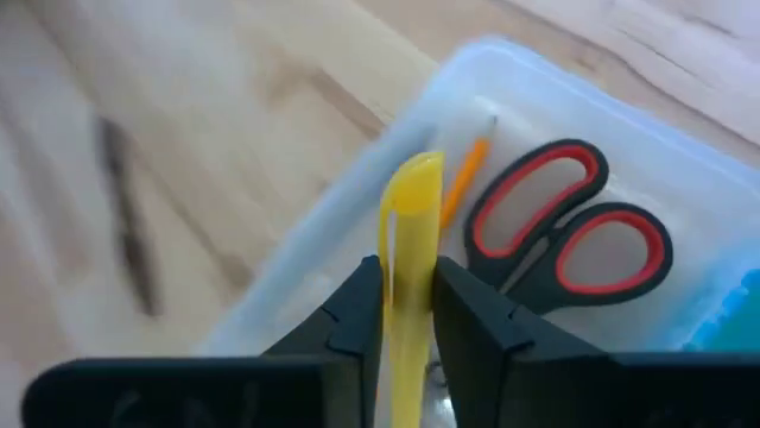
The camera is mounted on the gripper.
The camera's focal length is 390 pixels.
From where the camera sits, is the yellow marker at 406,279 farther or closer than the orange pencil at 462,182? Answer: closer
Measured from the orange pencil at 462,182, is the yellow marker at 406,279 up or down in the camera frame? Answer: down
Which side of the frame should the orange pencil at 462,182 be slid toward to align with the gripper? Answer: left
